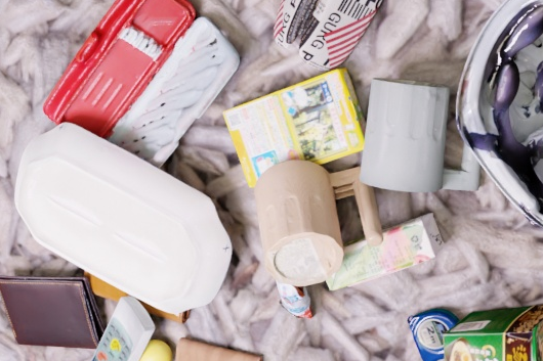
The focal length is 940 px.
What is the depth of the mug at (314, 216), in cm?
95.4
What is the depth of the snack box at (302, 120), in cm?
98.5
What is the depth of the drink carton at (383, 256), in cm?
98.0
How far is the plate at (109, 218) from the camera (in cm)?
101.8
